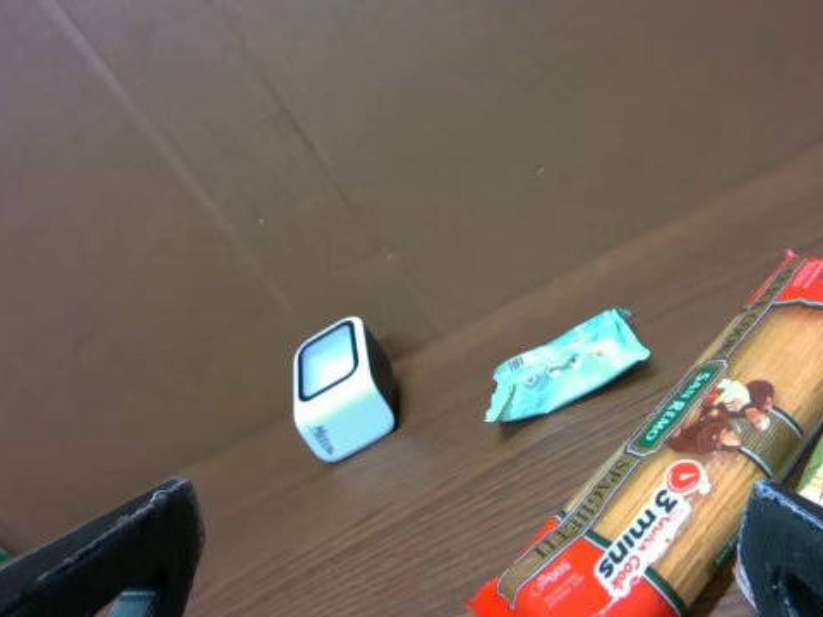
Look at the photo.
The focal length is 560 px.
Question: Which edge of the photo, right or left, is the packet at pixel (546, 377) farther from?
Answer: left

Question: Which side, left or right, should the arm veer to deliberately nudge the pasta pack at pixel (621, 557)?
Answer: right

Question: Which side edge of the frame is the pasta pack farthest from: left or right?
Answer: left

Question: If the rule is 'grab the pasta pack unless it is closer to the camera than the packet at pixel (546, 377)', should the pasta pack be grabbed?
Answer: no

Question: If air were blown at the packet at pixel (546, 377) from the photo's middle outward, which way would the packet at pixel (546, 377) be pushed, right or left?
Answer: right

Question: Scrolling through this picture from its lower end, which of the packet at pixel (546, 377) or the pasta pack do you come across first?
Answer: the pasta pack

